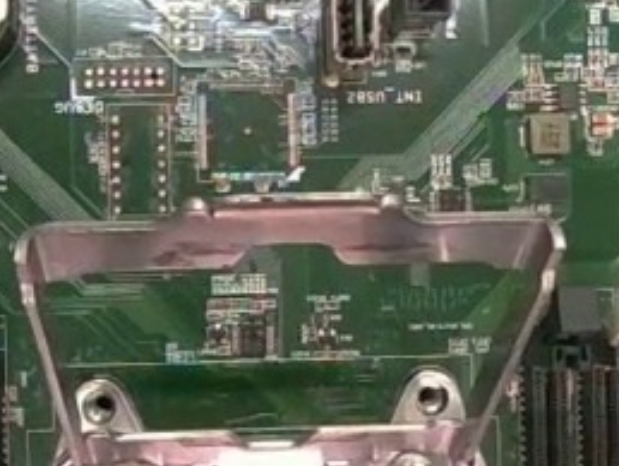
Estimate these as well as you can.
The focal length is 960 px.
How far from the camera would you say the spot at pixel [461, 371] is?
A) 2 centimeters B) 4 centimeters C) 17 centimeters D) 8 centimeters
Answer: C) 17 centimeters
From the camera, how far is the spot at pixel [591, 397]?
A) 4 centimeters B) 9 centimeters C) 16 centimeters
Answer: C) 16 centimeters
What's the depth to the spot at pixel [164, 8]?
A) 8 centimeters B) 16 centimeters
Answer: B) 16 centimeters
What's the spatial distance between the spot at pixel [461, 371] and the spot at pixel [46, 176]?
A) 17 centimeters B) 8 centimeters C) 5 centimeters D) 12 centimeters
Answer: B) 8 centimeters
From the camera, how far is the spot at pixel [154, 462]?
A) 16 centimeters B) 7 centimeters C) 32 centimeters
Answer: A) 16 centimeters
What distance is the spot at pixel [37, 375] from the camera at?
A) 28 centimeters B) 9 centimeters C) 16 centimeters D) 51 centimeters
Answer: C) 16 centimeters
How far does the camera sit from the spot at pixel [46, 176]?
A) 5 centimeters B) 29 centimeters C) 16 centimeters D) 9 centimeters
Answer: C) 16 centimeters
